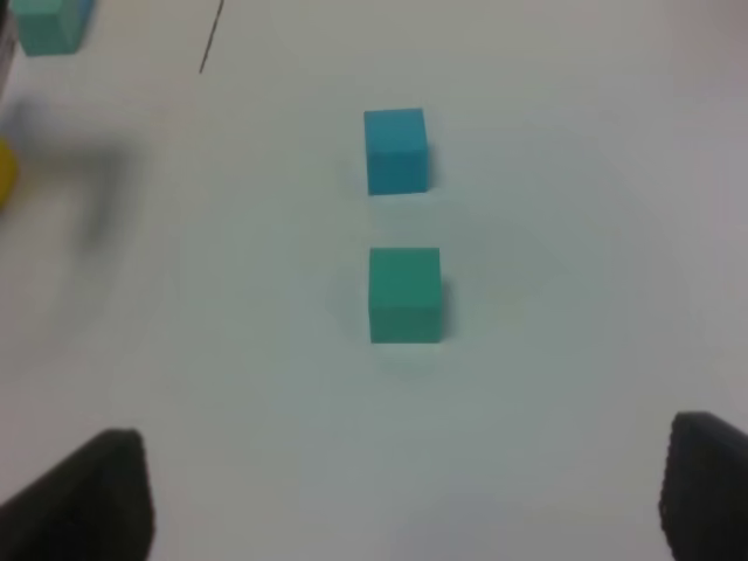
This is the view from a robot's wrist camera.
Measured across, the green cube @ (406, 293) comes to 4.0cm.
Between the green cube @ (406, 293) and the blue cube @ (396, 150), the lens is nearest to the green cube.
